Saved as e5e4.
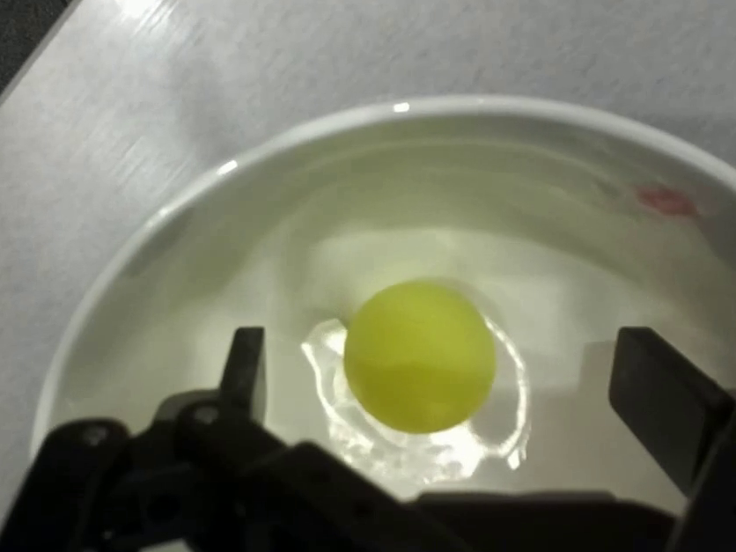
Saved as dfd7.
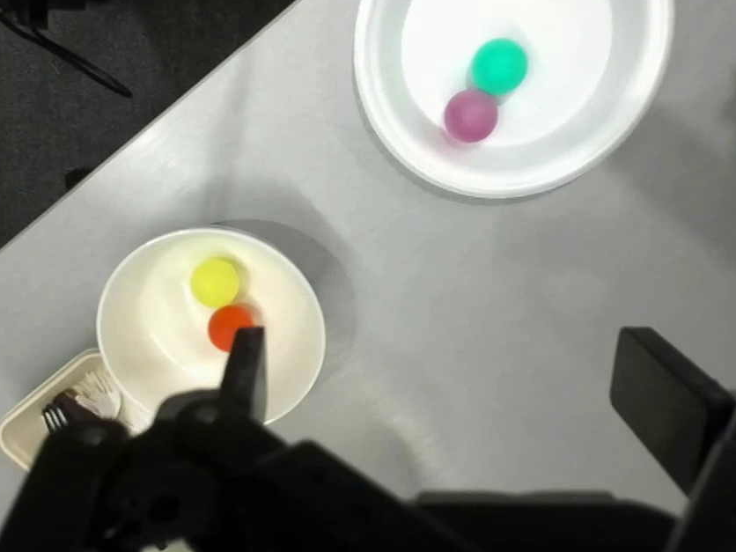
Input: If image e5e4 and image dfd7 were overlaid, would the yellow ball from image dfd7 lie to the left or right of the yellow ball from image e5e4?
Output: left
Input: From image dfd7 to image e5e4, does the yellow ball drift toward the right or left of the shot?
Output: right
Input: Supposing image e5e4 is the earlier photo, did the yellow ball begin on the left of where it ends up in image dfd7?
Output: no
